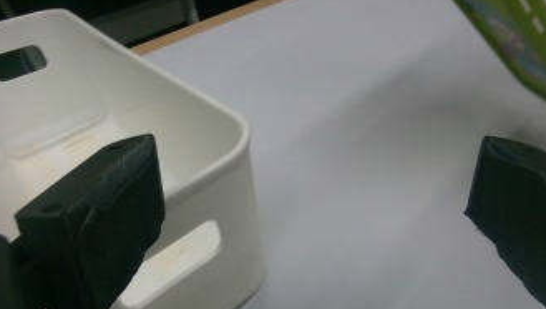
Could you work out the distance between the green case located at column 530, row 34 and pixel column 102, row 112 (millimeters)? 332 millimeters.
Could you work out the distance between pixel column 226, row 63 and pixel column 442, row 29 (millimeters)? 261 millimeters.
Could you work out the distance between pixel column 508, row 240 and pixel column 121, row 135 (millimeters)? 304 millimeters.
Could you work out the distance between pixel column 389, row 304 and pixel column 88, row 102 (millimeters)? 305 millimeters.
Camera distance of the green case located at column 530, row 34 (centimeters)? 17.8 centimeters.
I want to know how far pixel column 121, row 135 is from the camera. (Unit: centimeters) 31.9 centimeters.
